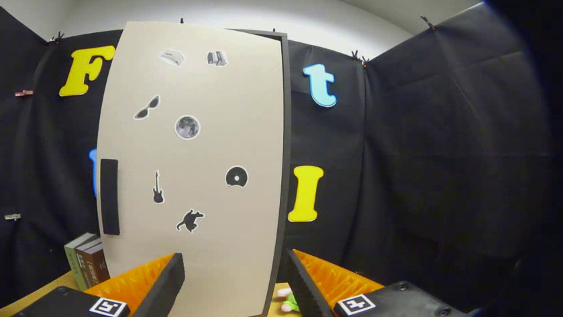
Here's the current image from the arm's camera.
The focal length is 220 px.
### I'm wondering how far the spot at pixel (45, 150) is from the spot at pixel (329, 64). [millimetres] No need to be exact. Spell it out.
One thousand four hundred fifty-one millimetres.

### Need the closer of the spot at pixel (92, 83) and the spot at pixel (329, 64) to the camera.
The spot at pixel (92, 83).

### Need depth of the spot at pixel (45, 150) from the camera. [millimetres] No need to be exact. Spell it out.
Four hundred eleven millimetres.

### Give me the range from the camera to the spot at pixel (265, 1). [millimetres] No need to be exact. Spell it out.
One thousand seventy-three millimetres.

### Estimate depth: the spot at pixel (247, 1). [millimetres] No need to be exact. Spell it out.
One thousand six millimetres.

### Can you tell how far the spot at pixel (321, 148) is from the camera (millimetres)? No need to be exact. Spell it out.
One thousand sixty-seven millimetres.

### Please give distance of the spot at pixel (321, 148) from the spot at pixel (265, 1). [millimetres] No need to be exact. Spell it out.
One thousand one hundred forty millimetres.

